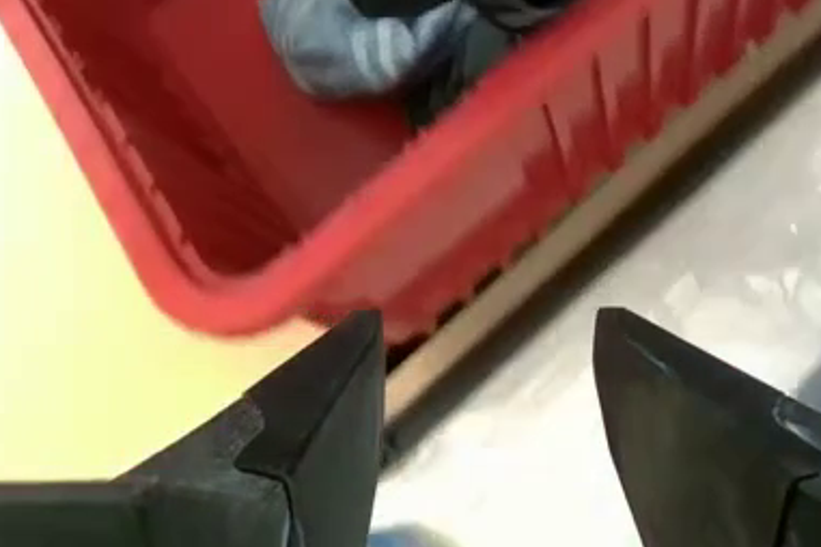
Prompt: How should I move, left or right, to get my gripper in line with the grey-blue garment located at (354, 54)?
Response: Looks like left.

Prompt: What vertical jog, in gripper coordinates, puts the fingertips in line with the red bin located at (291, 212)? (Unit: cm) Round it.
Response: For the arm to point straight at the red bin located at (291, 212), its up/down shift in the end effector's frame is 11cm down.

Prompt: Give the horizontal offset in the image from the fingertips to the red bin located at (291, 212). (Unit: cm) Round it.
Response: Roughly 11cm to the left for the red bin located at (291, 212).

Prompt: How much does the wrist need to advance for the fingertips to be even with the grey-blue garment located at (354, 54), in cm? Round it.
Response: Roughly 35cm.

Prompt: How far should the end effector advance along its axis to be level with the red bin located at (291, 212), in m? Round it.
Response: 0.37m.

